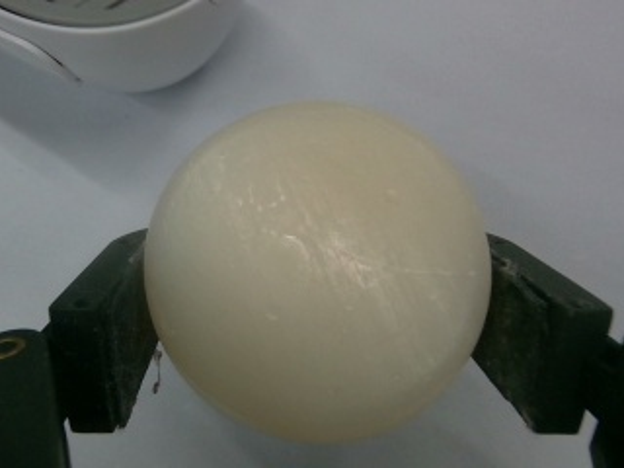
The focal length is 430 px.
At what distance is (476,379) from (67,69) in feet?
0.503

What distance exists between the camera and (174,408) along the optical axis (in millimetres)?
121

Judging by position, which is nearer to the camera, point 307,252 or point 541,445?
point 307,252

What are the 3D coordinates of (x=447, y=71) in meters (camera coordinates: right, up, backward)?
(0.048, 0.058, -0.156)

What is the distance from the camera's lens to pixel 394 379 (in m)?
0.069

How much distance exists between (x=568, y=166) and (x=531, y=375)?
94 millimetres

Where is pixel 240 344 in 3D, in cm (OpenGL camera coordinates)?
(-1.2, -1.8, -6.8)

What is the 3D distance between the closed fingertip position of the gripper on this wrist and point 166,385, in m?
0.058

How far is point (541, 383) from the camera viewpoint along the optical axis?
0.074m

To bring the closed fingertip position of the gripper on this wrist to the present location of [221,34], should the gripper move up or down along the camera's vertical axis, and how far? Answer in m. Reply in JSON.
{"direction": "up", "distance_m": 0.075}

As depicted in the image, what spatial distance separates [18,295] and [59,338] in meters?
0.091

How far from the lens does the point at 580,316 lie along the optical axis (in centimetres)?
7.0

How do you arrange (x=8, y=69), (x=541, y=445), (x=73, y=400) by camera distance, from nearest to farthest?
(x=73, y=400)
(x=541, y=445)
(x=8, y=69)

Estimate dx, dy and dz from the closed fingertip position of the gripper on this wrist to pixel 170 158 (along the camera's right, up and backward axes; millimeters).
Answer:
(-49, 33, -34)

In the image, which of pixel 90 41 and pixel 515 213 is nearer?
pixel 90 41

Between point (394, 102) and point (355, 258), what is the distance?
0.099 metres

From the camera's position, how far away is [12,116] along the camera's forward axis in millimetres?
154

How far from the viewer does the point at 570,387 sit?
7.3 centimetres

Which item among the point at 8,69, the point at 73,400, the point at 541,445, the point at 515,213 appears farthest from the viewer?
the point at 8,69

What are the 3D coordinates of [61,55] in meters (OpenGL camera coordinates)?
(-0.074, 0.053, -0.119)

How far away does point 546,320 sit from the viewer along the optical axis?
0.237 ft

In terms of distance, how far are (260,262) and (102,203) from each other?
3.89 inches

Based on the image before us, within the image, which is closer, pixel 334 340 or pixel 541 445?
pixel 334 340

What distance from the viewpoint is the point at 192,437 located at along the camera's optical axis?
0.119 metres

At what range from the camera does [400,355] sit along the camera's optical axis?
0.227 ft

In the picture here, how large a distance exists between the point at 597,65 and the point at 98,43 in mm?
164

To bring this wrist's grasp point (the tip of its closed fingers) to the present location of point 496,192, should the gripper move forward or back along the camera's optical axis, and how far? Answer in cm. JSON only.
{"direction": "forward", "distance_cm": 2.9}
